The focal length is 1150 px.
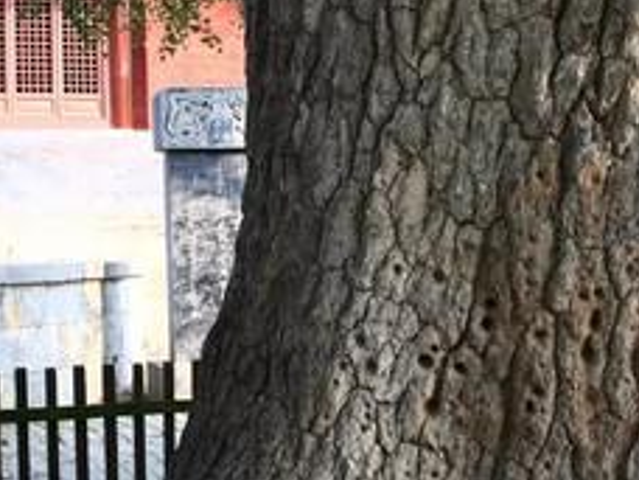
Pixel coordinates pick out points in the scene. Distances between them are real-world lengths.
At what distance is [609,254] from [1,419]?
91.9 inches

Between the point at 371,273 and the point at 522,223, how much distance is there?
1.01 feet

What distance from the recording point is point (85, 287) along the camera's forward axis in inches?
326

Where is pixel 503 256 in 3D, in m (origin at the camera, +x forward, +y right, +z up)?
(2.29, 0.35, -0.03)

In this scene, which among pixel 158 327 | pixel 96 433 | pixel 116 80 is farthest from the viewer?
pixel 116 80

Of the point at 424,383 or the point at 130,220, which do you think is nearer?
the point at 424,383

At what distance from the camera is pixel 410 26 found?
7.52 ft

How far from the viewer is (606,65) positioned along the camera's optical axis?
88.7 inches

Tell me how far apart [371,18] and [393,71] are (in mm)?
121

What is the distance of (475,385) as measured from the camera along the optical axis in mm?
2314

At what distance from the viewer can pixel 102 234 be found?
10.3 metres

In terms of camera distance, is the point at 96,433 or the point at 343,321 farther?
the point at 96,433

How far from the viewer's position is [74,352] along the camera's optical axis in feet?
26.6

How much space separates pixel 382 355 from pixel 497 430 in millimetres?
269

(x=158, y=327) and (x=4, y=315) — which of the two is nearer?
(x=4, y=315)

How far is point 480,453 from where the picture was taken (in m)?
2.32

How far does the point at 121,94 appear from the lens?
1333cm

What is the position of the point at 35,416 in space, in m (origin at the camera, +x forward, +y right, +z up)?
(3.91, -0.99, -0.61)

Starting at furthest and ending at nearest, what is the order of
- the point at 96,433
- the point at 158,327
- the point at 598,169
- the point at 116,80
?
1. the point at 116,80
2. the point at 158,327
3. the point at 96,433
4. the point at 598,169

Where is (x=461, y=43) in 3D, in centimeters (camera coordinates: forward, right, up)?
(227, 27, 38)

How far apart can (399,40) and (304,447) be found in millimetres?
833

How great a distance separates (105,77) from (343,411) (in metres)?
11.5

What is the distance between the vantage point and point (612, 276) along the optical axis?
2.29 m
